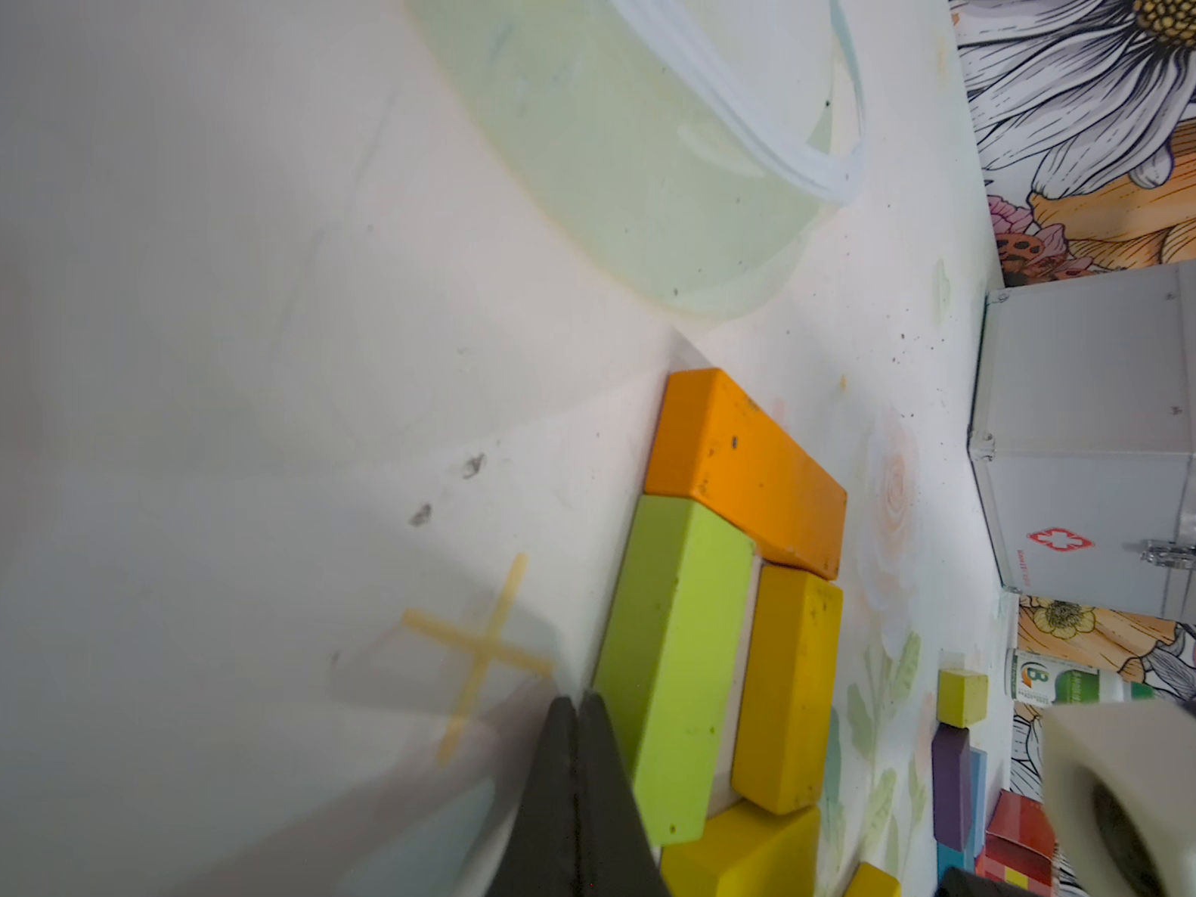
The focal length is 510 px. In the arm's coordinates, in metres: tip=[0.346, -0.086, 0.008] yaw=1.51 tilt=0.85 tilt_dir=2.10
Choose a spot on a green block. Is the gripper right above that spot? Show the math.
Green block: pixel (672, 669)
Spot straight below the gripper: (566, 717)
Gap right in the image ≈ 0.016 m
Gap up in the image ≈ 0.008 m
Image right, in the arm's axes = (cos(yaw), sin(yaw)) = (cos(1.51), sin(1.51)) = (0.061, 0.998)
Image up, in the arm's axes = (-sin(yaw), cos(yaw)) = (-0.998, 0.061)
Move = gap right * image right + gap up * image up = 0.016 * (0.061, 0.998) + 0.008 * (-0.998, 0.061) = (-0.007, 0.016) m
New position = tip + move = (0.346, -0.086) + (-0.007, 0.016) = (0.339, -0.070) m
Length of the move = sqrt((-0.007)^2 + 0.016^2) = 0.017 m
Lined up (within 0.02 m)? 0.017 < 0.02, so yes
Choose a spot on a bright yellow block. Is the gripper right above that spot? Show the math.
Bright yellow block: pixel (744, 856)
Spot straight below the gripper: (566, 717)
Gap right in the image ≈ 0.042 m
Gap up in the image ≈ -0.042 m
Image right, in the arm's axes = (cos(yaw), sin(yaw)) = (cos(1.51), sin(1.51)) = (0.061, 0.998)
Image up, in the arm's axes = (-sin(yaw), cos(yaw)) = (-0.998, 0.061)
Move = gap right * image right + gap up * image up = 0.042 * (0.061, 0.998) + (-0.042) * (-0.998, 0.061) = (0.044, 0.039) m
New position = tip + move = (0.346, -0.086) + (0.044, 0.039) = (0.390, -0.047) m
Length of the move = sqrt(0.044^2 + 0.039^2) = 0.059 m
Lined up (within 0.02 m)? 0.059 >= 0.02, so no
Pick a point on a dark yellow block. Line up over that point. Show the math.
Dark yellow block: pixel (787, 691)
Spot straight below the gripper: (566, 717)
Gap right in the image ≈ 0.070 m
Gap up in the image ≈ -0.016 m (measured parallel to the ground, though from here the point appears above the landing spot)
Image right, in the arm's axes = (cos(yaw), sin(yaw)) = (cos(1.51), sin(1.51)) = (0.061, 0.998)
Image up, in the arm's axes = (-sin(yaw), cos(yaw)) = (-0.998, 0.061)
Move = gap right * image right + gap up * image up = 0.070 * (0.061, 0.998) + (-0.016) * (-0.998, 0.061) = (0.020, 0.069) m
New position = tip + move = (0.346, -0.086) + (0.020, 0.069) = (0.366, -0.017) m
Length of the move = sqrt(0.020^2 + 0.069^2) = 0.072 m
Lined up to begin with (within 0.02 m)? 0.072 >= 0.02, so no
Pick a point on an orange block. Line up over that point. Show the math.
Orange block: pixel (744, 470)
Spot straight below the gripper: (566, 717)
Gap right in the image ≈ 0.045 m
Gap up in the image ≈ 0.042 m
Image right, in the arm's axes = (cos(yaw), sin(yaw)) = (cos(1.51), sin(1.51)) = (0.061, 0.998)
Image up, in the arm's axes = (-sin(yaw), cos(yaw)) = (-0.998, 0.061)
Move = gap right * image right + gap up * image up = 0.045 * (0.061, 0.998) + 0.042 * (-0.998, 0.061) = (-0.039, 0.047) m
New position = tip + move = (0.346, -0.086) + (-0.039, 0.047) = (0.307, -0.039) m
Length of the move = sqrt((-0.039)^2 + 0.047^2) = 0.061 m
Lined up to begin with (within 0.02 m)? 0.061 >= 0.02, so no
